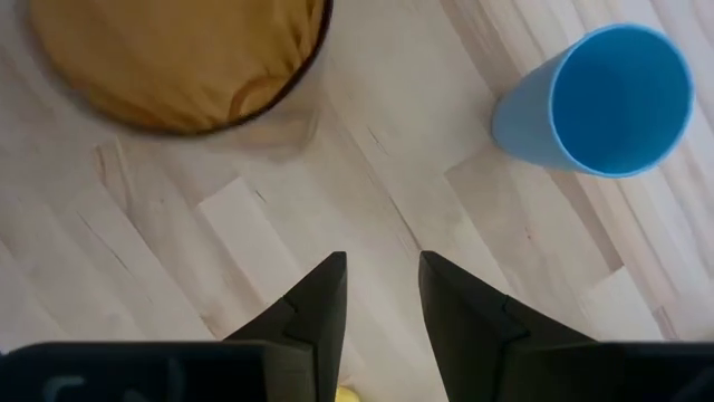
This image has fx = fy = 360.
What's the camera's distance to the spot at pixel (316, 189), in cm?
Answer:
28.8
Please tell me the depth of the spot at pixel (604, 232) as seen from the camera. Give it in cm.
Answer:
30.2
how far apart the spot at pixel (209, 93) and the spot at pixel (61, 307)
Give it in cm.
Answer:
21.1
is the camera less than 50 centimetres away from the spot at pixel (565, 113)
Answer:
Yes
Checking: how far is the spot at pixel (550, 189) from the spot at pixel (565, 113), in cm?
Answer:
6.1
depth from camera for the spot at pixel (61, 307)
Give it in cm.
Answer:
29.0
